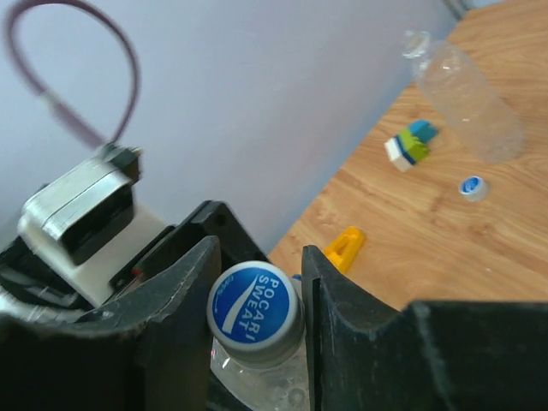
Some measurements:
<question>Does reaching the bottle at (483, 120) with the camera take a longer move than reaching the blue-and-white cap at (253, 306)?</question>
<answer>Yes.</answer>
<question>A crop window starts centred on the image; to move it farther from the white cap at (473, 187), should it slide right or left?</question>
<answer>Left.</answer>
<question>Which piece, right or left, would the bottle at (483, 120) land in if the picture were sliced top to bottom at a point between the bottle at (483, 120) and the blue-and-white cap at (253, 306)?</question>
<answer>Right.</answer>
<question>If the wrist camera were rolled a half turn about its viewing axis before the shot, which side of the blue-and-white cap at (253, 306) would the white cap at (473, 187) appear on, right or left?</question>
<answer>Left.</answer>
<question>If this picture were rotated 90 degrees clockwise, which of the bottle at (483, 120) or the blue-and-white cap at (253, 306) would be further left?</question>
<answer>The blue-and-white cap.</answer>
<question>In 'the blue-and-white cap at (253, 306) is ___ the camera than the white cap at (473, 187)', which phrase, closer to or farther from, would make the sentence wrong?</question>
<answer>Farther from.</answer>
